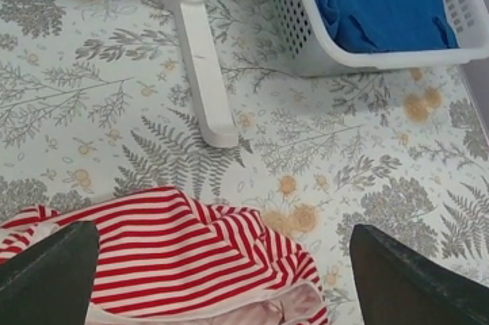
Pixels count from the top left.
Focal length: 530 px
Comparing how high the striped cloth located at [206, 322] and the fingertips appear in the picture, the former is lower.
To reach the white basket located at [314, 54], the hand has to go right.
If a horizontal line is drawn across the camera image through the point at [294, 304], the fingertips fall above it.
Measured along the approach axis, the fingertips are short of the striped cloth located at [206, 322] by 9.4 centimetres.
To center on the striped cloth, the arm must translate left.
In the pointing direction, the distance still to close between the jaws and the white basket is 35.9 centimetres.
